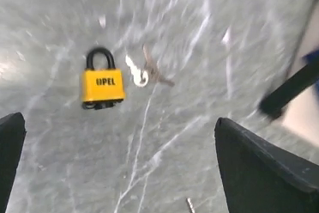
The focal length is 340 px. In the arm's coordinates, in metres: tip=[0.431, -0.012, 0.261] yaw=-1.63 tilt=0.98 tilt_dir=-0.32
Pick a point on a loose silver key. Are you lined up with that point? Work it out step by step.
Loose silver key: at (147, 69)
Spot straight below the gripper: (50, 110)
Gap right in the image: about 0.117 m
Gap up in the image: about 0.050 m
Image right, in the arm's axes = (cos(yaw), sin(yaw)) = (cos(-1.63), sin(-1.63)) = (-0.059, -0.998)
Image up, in the arm's axes = (-sin(yaw), cos(yaw)) = (0.998, -0.059)
Move = gap right * image right + gap up * image up = 0.117 * (-0.059, -0.998) + 0.050 * (0.998, -0.059) = (0.043, -0.120) m
New position = tip + move = (0.431, -0.012) + (0.043, -0.120) = (0.474, -0.132) m
Distance to move = sqrt(0.043^2 + (-0.120)^2) = 0.127 m
Lined up (within 0.02 m)? 0.127 >= 0.02, so no
